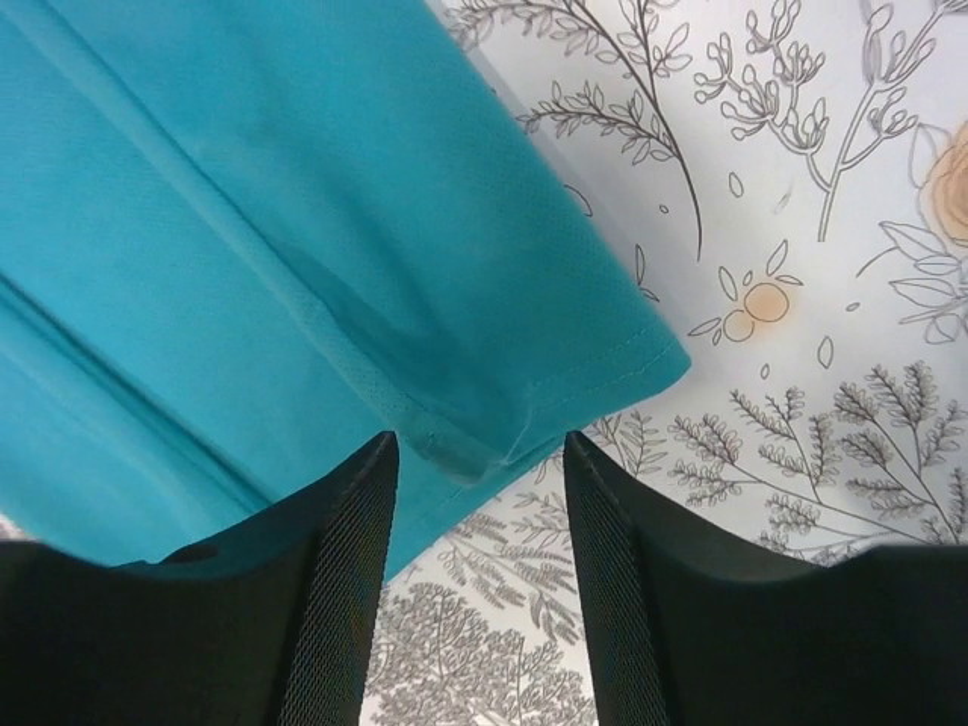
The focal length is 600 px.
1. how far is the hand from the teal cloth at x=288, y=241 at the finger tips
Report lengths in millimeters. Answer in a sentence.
The teal cloth is 90 mm away.
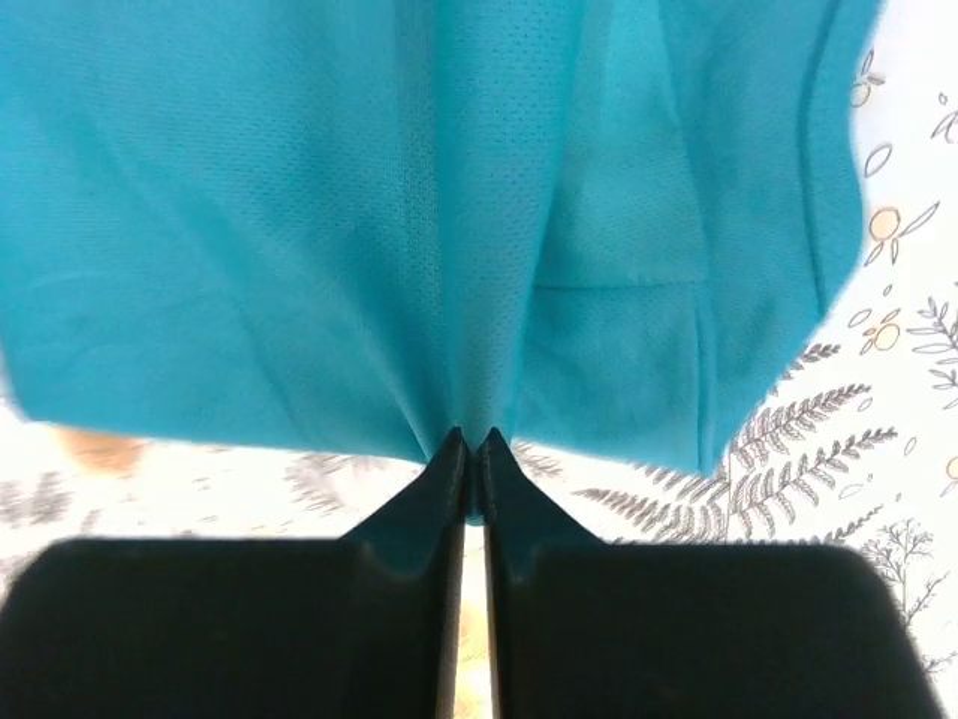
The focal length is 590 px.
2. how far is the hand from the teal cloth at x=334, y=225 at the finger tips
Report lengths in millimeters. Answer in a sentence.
The teal cloth is 69 mm away.
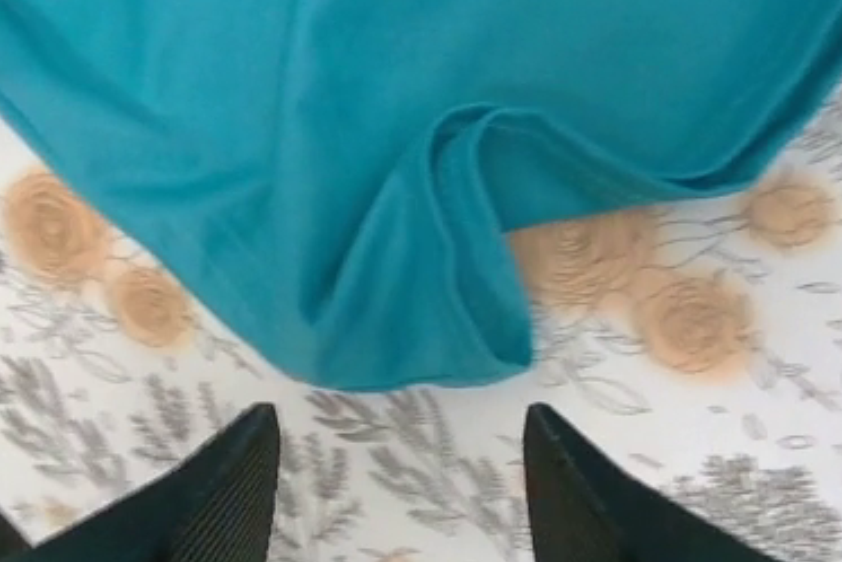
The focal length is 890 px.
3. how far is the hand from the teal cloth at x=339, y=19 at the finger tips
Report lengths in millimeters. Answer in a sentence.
The teal cloth is 128 mm away.
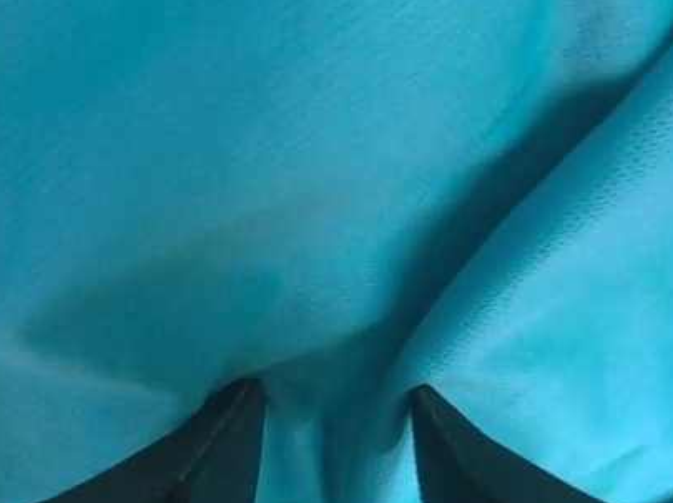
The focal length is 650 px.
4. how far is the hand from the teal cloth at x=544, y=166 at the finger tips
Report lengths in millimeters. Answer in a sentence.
The teal cloth is 67 mm away.
